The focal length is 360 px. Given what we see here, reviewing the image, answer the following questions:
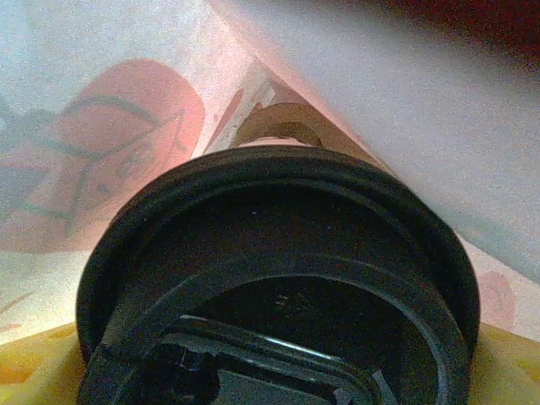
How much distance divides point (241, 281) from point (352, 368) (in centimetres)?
3.2

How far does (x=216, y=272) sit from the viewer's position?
0.061 metres

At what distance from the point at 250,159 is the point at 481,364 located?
0.213 feet

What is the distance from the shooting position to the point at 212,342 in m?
0.069

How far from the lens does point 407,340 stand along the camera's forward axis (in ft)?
0.236

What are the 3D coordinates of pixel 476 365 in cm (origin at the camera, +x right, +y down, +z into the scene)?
(4.5, 3.5, 7.6)

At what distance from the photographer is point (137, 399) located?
7.0cm

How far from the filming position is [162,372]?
0.070 metres

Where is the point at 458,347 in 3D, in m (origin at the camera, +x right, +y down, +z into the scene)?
(0.037, 0.028, 0.068)

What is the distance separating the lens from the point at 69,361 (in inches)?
2.85

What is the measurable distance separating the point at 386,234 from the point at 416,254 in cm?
1.0

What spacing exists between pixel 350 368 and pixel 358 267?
0.025 m

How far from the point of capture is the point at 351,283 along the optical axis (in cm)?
6.3

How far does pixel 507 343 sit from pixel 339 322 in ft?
0.123

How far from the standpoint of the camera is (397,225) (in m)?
0.077

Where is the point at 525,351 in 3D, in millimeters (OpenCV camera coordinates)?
(52, 30, 71)

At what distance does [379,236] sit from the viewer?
0.070 metres
